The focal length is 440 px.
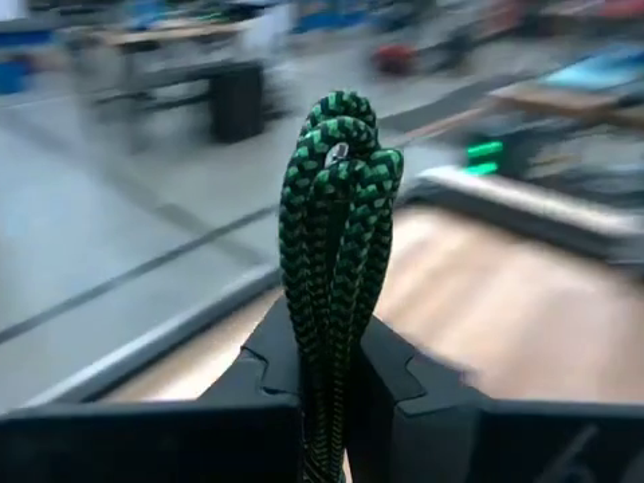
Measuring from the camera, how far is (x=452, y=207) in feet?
2.354

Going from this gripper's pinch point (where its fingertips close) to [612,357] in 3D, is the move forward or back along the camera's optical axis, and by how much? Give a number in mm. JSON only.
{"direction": "forward", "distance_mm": 354}

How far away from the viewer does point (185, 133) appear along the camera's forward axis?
11.954ft

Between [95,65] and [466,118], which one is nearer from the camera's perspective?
[95,65]

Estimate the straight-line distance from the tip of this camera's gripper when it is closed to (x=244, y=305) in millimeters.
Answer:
404

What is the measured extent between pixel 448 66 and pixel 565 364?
18.069ft

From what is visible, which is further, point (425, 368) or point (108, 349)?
point (108, 349)

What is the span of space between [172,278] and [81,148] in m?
1.959

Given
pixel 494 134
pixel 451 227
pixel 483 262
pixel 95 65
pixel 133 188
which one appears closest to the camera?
pixel 483 262

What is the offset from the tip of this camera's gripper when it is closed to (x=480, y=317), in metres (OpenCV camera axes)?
(0.179, 0.067, 0.400)

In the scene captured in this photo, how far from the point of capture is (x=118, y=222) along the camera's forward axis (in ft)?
7.438

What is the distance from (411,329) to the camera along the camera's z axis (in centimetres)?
48.5

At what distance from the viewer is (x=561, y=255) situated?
632mm

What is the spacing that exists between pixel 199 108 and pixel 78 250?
93.06 inches

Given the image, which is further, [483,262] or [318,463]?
[483,262]

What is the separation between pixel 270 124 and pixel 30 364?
2655mm

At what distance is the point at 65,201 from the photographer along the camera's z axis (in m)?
2.424

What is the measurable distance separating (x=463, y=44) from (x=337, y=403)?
595.1 cm

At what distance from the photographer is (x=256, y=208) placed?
8.202 ft

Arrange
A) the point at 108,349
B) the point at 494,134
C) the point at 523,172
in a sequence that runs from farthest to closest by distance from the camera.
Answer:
the point at 494,134
the point at 523,172
the point at 108,349

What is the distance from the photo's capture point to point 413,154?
130.64 inches

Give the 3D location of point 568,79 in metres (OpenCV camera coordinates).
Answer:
(0.927, -0.611, 1.708)

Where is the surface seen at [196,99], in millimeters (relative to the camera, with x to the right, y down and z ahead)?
(-1064, -1198, 3605)

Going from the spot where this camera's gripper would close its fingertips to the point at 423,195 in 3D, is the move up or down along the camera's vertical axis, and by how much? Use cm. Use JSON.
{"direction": "up", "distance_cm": 9.7}

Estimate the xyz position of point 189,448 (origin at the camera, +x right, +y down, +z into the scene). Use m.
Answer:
(-0.011, 0.017, 0.034)

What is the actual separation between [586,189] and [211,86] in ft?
8.297

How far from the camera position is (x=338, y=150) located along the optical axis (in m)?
0.074
